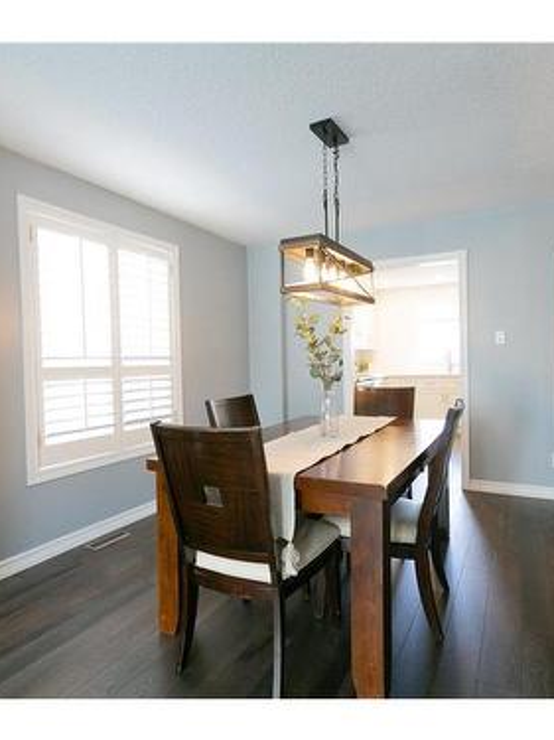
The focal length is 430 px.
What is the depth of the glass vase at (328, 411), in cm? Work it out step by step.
Opposite edges: (331, 385), (330, 437)
True size ≈ 29.6 cm
Apparent size = √((331 − 330)² + (437 − 385)²) = 52 px
Distance = focal length × true size ÷ apparent size = 430 × 29.6 ÷ 52 = 244.8 cm
